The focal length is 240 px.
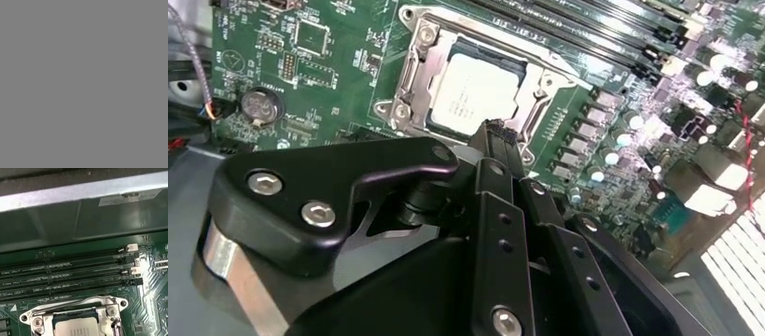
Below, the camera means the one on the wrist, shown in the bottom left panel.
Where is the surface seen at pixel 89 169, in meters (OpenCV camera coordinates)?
(0.002, -0.027, 0.079)

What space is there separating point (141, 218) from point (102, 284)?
7.2 cm

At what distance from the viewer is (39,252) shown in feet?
0.730

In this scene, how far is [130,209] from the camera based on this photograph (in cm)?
15.1

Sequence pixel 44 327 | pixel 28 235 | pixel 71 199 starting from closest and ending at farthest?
pixel 71 199 < pixel 28 235 < pixel 44 327

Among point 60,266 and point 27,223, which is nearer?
point 27,223

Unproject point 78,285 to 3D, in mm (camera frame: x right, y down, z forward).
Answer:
(-6, 32, 220)

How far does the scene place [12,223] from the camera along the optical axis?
14.3cm

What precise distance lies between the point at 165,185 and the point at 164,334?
18.1 centimetres

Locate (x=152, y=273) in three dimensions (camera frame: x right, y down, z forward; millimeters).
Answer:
(65, 21, 230)

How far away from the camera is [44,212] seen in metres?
0.126

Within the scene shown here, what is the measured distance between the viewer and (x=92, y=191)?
0.258 feet

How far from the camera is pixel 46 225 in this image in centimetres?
15.5

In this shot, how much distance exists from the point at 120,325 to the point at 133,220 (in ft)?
0.317

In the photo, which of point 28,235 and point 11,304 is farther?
point 11,304

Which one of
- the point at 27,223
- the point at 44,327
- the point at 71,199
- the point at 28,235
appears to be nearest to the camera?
the point at 71,199

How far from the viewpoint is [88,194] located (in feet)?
0.258

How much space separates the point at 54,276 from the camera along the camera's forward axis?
0.720ft

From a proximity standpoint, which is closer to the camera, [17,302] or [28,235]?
[28,235]

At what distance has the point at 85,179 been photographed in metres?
0.078

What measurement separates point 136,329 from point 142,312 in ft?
0.056
